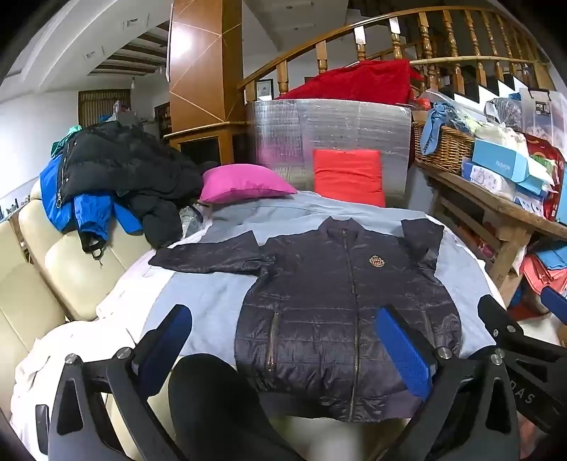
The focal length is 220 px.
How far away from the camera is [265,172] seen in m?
0.921

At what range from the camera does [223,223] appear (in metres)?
0.908

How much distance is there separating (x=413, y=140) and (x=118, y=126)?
4.926 feet

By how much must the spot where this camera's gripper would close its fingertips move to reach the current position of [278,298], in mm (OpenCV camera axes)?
(-10, 89, 357)

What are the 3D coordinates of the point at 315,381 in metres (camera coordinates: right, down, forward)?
(0.060, 0.257, 0.345)

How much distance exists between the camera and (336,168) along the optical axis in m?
1.150

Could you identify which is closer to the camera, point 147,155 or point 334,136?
point 147,155

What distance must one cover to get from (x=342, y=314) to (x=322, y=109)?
1.133 meters

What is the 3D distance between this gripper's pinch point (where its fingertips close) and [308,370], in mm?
305

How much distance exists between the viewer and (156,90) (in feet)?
11.156

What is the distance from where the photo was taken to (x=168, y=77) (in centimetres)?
89.9

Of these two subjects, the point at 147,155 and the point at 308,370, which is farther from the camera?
the point at 147,155

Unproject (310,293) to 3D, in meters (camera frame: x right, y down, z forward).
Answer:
(0.064, 0.115, 0.498)

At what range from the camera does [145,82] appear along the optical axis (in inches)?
124.66

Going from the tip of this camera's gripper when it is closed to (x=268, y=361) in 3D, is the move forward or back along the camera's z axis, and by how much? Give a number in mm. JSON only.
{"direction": "forward", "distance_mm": 240}

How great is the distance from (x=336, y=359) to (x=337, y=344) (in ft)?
0.095

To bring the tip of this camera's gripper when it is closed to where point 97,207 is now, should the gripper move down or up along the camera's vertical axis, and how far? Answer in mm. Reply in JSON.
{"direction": "up", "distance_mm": 145}

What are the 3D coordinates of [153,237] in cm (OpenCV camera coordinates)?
(-47.7, -2.3, 69.9)

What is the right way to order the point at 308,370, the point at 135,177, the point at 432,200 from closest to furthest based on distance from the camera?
the point at 308,370 < the point at 135,177 < the point at 432,200

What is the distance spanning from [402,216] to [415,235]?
0.330 meters

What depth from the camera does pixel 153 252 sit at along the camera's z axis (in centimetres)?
71.9

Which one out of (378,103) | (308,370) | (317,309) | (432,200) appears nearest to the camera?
(308,370)

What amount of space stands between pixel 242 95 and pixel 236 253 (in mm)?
1171

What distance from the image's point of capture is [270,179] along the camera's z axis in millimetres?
893

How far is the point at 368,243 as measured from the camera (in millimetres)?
672

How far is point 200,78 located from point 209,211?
80.2cm

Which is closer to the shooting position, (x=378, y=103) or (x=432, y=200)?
(x=378, y=103)
